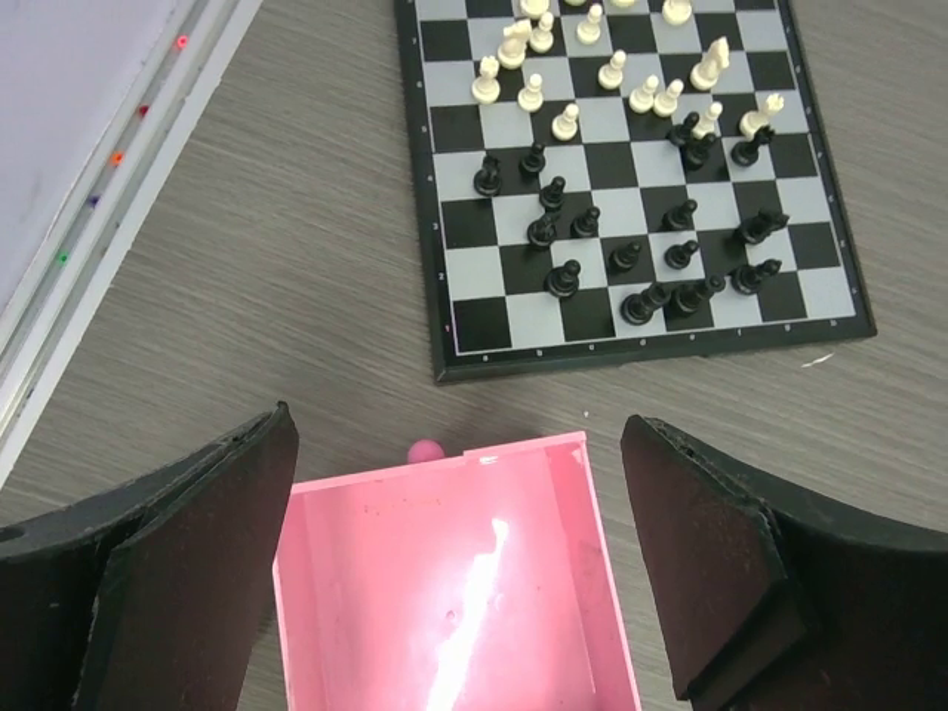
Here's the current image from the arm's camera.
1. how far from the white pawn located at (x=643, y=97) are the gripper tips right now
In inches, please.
12.1 inches
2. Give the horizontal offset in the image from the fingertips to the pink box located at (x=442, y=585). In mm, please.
left: 15 millimeters
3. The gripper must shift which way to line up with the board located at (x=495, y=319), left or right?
right
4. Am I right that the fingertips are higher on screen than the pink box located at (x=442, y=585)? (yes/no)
yes
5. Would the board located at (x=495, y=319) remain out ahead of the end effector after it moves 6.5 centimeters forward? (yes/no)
yes
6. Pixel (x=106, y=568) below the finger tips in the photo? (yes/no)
yes
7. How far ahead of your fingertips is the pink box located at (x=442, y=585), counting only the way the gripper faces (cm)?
2.7 centimeters
